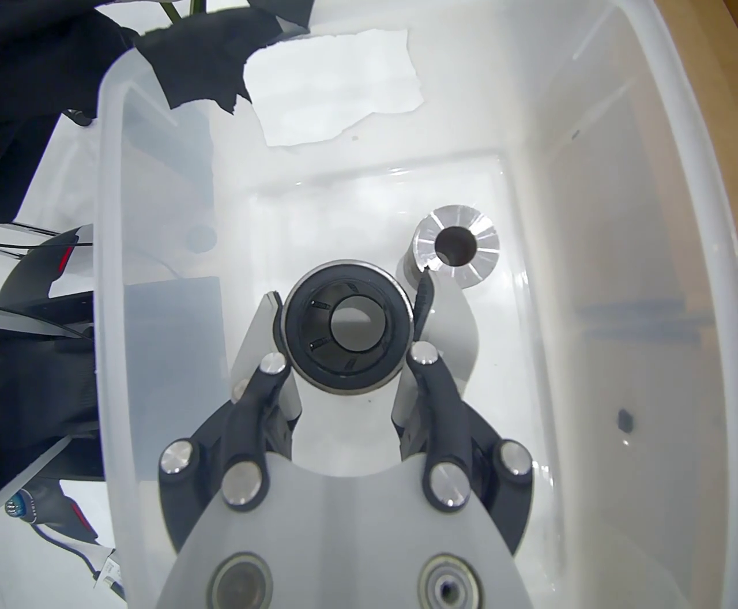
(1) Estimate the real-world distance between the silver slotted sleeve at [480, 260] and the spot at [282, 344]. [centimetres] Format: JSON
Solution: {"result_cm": 8.9}
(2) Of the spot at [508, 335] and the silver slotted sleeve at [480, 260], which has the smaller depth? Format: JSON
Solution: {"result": "silver slotted sleeve at [480, 260]"}
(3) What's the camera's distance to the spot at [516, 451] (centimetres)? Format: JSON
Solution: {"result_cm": 6.6}
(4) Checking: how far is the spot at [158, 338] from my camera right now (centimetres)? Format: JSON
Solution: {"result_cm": 10.2}
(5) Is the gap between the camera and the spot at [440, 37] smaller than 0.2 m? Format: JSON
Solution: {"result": true}
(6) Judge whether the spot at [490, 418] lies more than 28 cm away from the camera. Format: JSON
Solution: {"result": false}
